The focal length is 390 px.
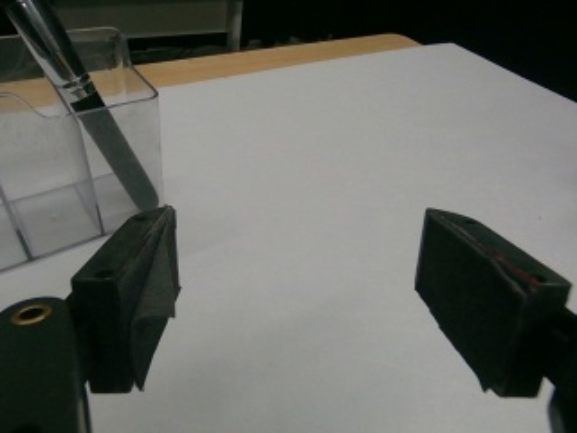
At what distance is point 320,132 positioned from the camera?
368 millimetres

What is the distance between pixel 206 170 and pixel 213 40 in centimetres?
205.9

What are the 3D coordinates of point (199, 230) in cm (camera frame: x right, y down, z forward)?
(-5.9, 0.9, 25.4)

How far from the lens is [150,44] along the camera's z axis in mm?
1988

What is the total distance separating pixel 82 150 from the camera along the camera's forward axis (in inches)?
7.48

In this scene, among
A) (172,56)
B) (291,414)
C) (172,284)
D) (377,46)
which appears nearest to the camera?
(172,284)

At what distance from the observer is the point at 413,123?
0.41m

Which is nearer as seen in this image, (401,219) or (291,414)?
(291,414)

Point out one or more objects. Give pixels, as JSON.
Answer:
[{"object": "clear organizer", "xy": [13, 170]}]

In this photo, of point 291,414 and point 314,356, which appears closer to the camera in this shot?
point 291,414

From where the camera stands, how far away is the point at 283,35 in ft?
7.44

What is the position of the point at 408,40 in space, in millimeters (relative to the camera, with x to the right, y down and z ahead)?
(198, -293, 666)

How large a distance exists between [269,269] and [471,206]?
7.18 inches

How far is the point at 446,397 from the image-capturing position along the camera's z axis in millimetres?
201

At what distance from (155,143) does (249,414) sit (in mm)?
149

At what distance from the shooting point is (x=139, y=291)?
0.246 feet

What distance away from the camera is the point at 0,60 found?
192 mm

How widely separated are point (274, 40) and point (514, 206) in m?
2.20
